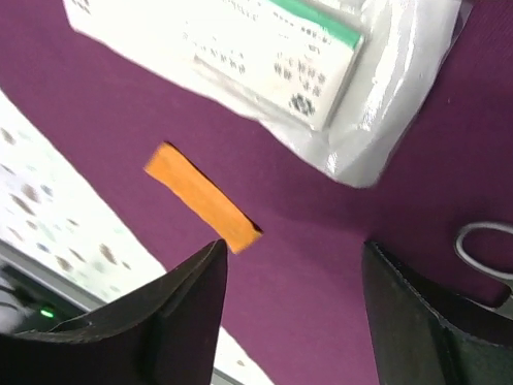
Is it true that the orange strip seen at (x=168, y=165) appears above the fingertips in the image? yes
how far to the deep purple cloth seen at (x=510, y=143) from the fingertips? roughly 8.0 centimetres
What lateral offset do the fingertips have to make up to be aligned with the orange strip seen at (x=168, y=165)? 5.5 centimetres left
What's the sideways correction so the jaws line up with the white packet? 0.9 centimetres right
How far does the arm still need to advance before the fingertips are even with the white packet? roughly 1.9 centimetres
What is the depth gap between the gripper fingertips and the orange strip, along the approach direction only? roughly 4.3 centimetres
